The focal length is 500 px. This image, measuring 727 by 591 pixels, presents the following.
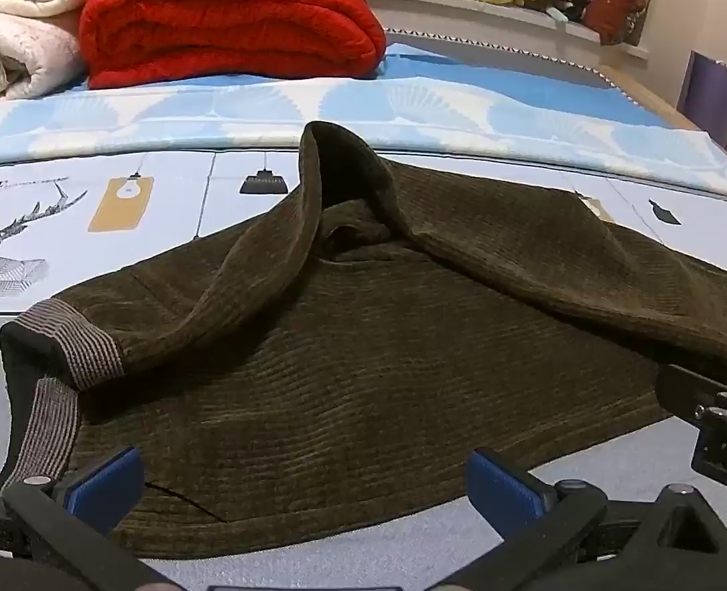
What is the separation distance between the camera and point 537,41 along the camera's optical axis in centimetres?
130.3

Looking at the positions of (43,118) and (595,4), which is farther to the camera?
(595,4)

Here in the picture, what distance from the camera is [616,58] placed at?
1.319 meters

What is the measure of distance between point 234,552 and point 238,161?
49.6 cm

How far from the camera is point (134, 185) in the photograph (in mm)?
566

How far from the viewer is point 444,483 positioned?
31.4cm

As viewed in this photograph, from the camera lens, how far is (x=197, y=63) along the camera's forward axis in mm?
792

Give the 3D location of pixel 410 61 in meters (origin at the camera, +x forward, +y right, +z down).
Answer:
(0.958, 0.106, -0.484)

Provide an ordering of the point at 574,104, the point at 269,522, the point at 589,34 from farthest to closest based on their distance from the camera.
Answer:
the point at 589,34 → the point at 574,104 → the point at 269,522

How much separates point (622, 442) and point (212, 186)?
0.515 meters

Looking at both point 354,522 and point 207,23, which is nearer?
point 354,522

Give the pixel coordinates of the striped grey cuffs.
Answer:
(80,352)

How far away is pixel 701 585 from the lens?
53 mm

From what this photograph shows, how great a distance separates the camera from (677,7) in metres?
1.156

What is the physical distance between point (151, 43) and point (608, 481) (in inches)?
35.87

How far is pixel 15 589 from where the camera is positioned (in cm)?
4.7

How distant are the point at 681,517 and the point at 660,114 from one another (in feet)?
4.180

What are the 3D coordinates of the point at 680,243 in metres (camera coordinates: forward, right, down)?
(0.624, 0.466, -0.083)

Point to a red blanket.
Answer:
(227, 18)

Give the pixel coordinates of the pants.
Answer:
(376, 366)
